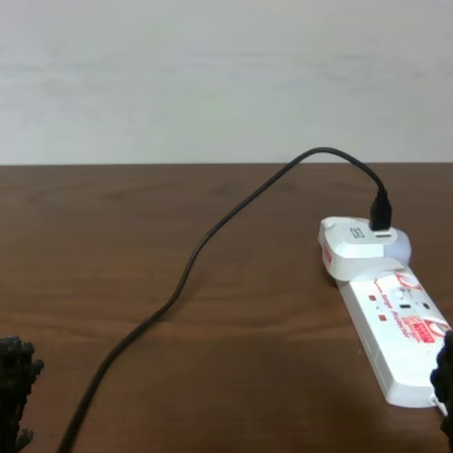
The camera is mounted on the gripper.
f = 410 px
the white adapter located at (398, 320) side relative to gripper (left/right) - Right.
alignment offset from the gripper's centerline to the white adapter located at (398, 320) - 13 centimeters to the right / 12 centimeters down.
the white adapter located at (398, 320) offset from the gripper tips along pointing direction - 17 centimeters.
